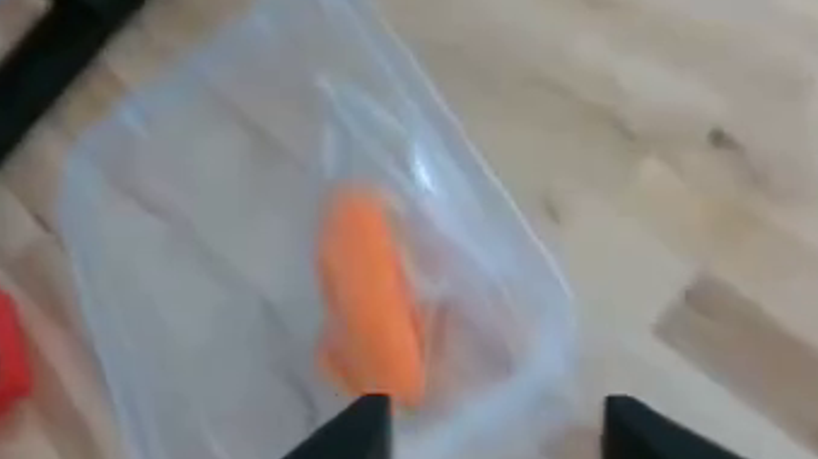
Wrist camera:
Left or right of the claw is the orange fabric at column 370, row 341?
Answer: left
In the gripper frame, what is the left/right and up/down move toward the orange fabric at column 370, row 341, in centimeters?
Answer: 4.2 centimeters to the left; 11.6 centimeters down
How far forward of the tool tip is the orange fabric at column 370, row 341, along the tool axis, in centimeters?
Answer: roughly 28.8 centimeters
